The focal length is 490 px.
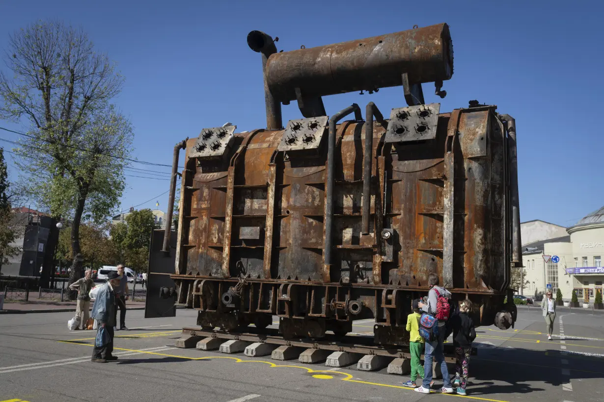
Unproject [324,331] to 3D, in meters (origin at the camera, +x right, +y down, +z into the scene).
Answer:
(0.47, 2.69, 10.06)

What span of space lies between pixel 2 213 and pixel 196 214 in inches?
978

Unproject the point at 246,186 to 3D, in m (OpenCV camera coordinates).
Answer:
(-1.24, -0.33, 10.95)

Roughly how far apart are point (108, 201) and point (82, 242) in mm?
19942

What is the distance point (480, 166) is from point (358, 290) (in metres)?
3.20

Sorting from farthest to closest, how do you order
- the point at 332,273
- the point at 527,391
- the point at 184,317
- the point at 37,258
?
the point at 37,258
the point at 184,317
the point at 332,273
the point at 527,391

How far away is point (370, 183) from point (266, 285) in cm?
314

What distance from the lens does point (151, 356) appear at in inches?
384

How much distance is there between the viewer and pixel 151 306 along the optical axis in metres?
12.3

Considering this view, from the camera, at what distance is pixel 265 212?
10.8 meters

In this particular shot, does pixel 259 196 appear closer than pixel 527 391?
No

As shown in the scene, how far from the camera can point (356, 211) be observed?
9.65 meters

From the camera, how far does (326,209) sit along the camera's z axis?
952 cm

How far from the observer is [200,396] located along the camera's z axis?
664cm

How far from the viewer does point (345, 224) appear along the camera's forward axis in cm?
971

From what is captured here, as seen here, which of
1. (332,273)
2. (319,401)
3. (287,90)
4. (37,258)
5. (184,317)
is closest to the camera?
(319,401)

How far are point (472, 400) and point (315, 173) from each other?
5.13 metres

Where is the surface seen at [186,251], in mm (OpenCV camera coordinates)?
(-2745, 1195, 11633)

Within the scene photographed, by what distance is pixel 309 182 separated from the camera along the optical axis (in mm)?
10227

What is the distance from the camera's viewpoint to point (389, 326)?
9.16 meters

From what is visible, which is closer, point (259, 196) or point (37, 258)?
point (259, 196)

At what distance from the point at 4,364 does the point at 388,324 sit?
667 centimetres

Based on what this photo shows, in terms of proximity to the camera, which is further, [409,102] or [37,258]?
[37,258]
